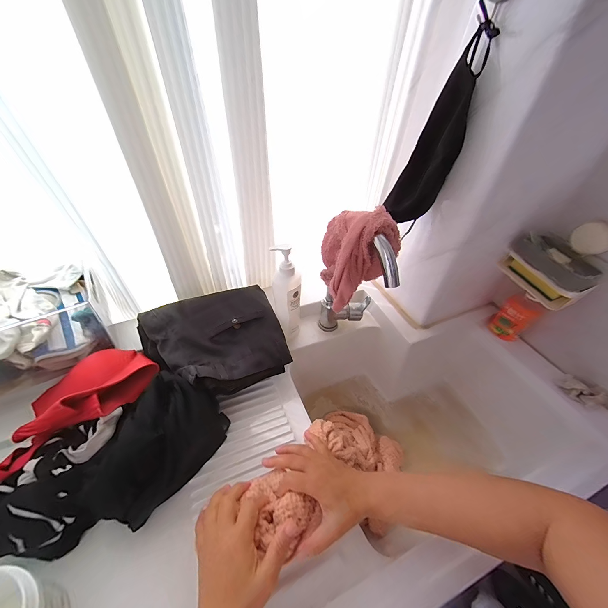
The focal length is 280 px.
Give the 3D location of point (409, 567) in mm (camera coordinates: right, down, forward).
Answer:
(159, 399, 418)

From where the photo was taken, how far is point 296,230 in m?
0.781

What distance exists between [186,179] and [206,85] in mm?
142

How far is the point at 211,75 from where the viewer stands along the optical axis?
1.312 feet

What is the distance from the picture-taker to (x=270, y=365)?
1.780 feet

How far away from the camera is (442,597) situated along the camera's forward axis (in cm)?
39.4

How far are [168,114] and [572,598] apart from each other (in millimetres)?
714

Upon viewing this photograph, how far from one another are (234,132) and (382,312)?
1.624 ft

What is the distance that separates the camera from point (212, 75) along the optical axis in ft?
1.314

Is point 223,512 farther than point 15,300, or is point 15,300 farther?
point 15,300

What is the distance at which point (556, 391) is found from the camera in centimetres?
55.8

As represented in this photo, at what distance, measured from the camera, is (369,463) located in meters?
0.547

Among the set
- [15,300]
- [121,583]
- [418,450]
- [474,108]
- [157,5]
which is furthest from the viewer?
[418,450]

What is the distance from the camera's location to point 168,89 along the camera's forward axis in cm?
37.6

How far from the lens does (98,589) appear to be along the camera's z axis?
0.362m

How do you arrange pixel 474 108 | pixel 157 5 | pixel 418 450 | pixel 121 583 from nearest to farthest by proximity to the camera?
pixel 157 5
pixel 121 583
pixel 474 108
pixel 418 450

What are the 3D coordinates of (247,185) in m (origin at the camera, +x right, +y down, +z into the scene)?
(-0.106, -0.221, 0.514)

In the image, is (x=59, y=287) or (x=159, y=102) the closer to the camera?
(x=159, y=102)

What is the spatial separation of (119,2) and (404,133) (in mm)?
505

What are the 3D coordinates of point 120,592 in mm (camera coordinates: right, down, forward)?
(-243, 381, 365)

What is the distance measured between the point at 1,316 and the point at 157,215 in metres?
0.351

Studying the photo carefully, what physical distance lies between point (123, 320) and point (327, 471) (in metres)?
0.590

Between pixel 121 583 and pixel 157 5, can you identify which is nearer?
pixel 157 5
